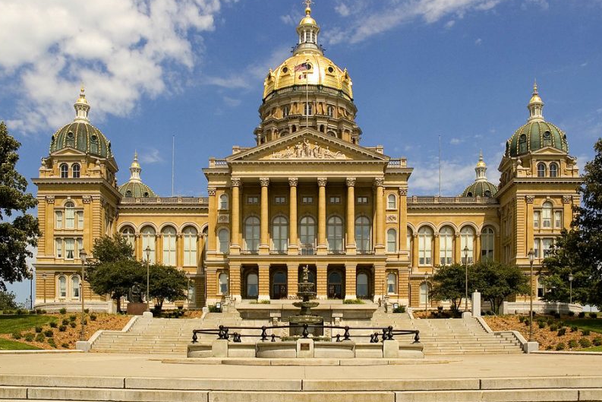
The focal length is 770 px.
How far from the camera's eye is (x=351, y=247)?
76.6 meters

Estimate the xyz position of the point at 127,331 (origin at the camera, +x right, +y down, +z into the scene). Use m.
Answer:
(-11.23, 8.44, 50.13)

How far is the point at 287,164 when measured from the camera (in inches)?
3055

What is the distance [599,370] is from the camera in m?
24.3

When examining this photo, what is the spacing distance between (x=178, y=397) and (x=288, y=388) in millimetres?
2478

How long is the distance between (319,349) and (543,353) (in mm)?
15822

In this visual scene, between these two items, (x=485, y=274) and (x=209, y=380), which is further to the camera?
(x=485, y=274)

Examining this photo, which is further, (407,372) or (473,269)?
(473,269)

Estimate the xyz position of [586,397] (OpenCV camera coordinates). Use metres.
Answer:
(6.41, 4.40, 17.35)

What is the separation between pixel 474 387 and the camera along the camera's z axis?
1777 centimetres

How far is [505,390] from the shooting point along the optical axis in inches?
684

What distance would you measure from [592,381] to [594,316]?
150 ft

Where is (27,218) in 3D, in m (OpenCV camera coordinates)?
(-19.55, 1.25, 55.47)

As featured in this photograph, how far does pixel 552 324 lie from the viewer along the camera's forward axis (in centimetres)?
5129

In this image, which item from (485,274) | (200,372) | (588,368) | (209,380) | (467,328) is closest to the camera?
(209,380)

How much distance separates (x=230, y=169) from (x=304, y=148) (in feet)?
26.1

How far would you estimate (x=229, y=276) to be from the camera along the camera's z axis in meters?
77.7

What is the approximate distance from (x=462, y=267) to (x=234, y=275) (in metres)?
22.1

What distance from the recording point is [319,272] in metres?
75.8

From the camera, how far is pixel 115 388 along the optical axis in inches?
706

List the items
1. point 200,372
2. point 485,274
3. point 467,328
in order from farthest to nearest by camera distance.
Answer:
point 485,274, point 467,328, point 200,372

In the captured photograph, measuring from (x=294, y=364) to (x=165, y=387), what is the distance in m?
10.2

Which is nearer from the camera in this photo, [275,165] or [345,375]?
[345,375]
